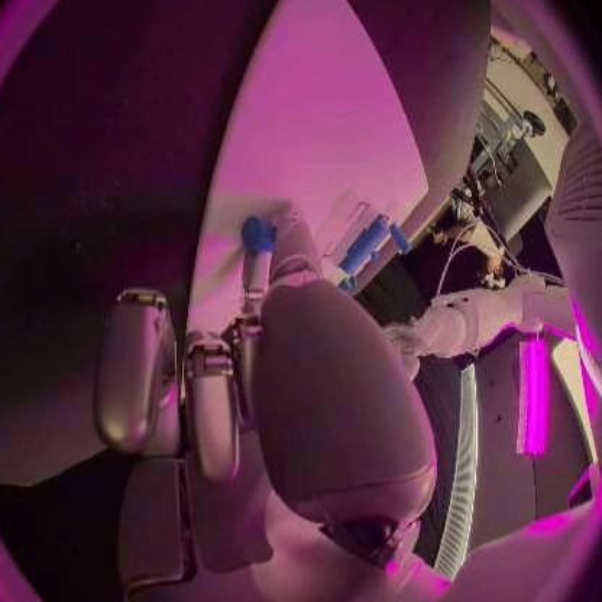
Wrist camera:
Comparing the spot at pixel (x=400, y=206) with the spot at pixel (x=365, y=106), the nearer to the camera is the spot at pixel (x=365, y=106).
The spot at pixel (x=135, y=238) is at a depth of 2.6 inches.
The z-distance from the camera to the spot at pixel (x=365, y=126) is 4.1 inches.
